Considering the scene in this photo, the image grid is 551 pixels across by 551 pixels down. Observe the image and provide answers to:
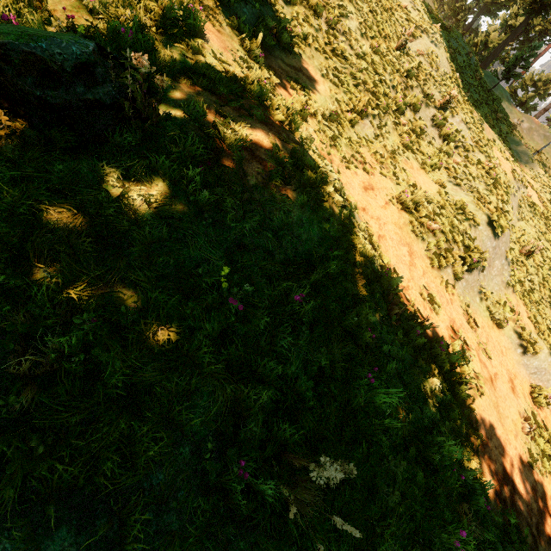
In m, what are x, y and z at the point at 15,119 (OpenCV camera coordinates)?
(-2.37, -1.42, 2.51)

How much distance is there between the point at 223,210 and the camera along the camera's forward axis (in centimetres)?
276

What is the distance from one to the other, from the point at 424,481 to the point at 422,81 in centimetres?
1391

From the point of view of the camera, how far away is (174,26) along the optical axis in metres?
4.09

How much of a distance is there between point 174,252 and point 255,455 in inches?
70.3

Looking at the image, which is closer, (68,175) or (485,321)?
(68,175)

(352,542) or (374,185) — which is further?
(374,185)

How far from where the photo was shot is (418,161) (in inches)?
387

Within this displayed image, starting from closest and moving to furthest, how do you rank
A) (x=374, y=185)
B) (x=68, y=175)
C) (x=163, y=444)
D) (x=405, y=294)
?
(x=163, y=444)
(x=68, y=175)
(x=405, y=294)
(x=374, y=185)

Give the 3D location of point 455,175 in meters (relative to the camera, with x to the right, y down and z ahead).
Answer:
(6.58, -3.67, 10.09)

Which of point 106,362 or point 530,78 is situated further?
point 530,78

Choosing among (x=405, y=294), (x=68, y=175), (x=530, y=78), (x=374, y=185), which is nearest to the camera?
(x=68, y=175)

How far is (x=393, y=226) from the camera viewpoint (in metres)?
7.30

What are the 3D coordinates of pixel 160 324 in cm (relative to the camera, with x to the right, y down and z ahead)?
(-89, 38, 213)

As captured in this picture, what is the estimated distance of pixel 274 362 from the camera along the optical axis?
2.37m

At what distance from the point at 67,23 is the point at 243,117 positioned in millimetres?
2370

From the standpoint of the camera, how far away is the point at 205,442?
200 centimetres

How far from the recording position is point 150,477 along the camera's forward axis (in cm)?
182

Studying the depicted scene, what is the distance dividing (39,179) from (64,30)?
2.47 metres

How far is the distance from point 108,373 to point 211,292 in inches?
37.1

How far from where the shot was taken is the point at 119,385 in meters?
1.85

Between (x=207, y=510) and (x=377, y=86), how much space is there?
38.1 ft

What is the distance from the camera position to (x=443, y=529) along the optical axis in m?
2.92
